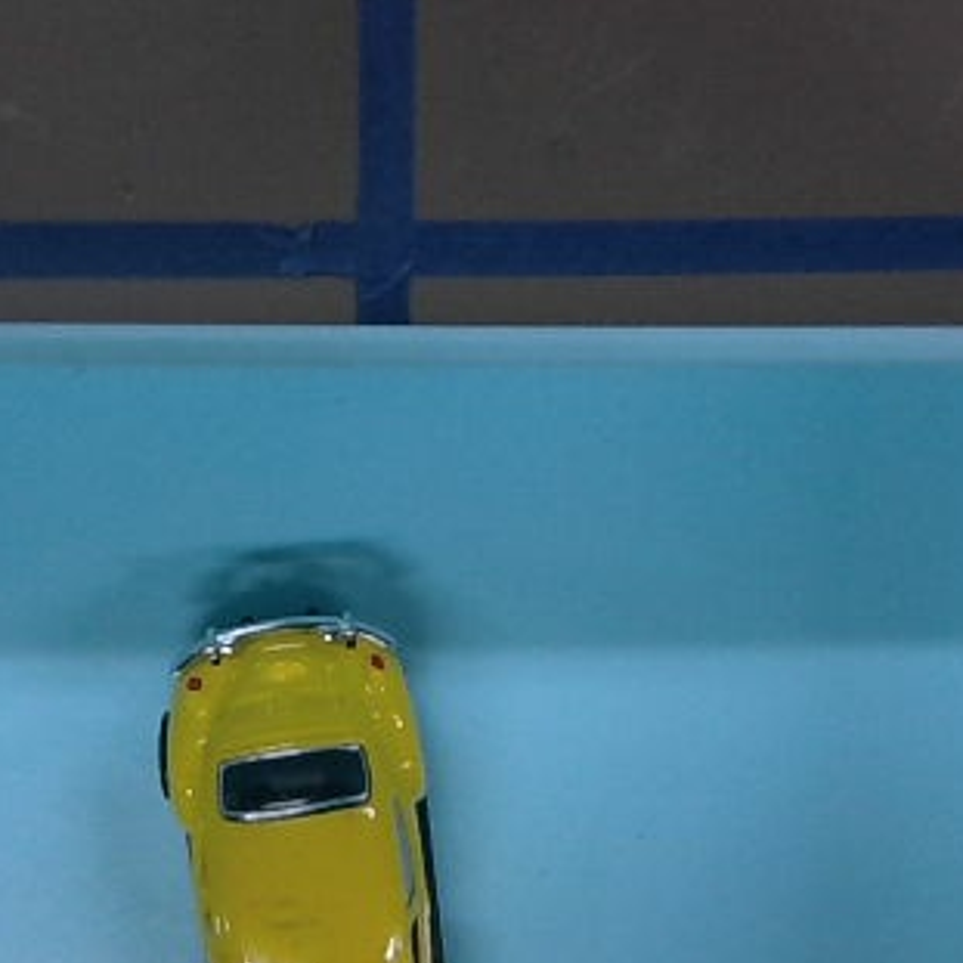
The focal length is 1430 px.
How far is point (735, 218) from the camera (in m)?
0.260
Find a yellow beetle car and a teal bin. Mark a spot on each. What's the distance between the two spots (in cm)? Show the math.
Yellow beetle car: pixel (289, 732), depth ≈ 23.5 cm
Teal bin: pixel (874, 679), depth ≈ 27.7 cm
Difference across the image ≈ 10.9 cm
Depth difference = 27.7 − 23.5 = 4.2 cm
Distance = √(difference across the image² + depth difference²) = √(10.9² + 4.2²) = 11.7 cm
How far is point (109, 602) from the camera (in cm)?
26.2
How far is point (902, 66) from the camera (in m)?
0.257
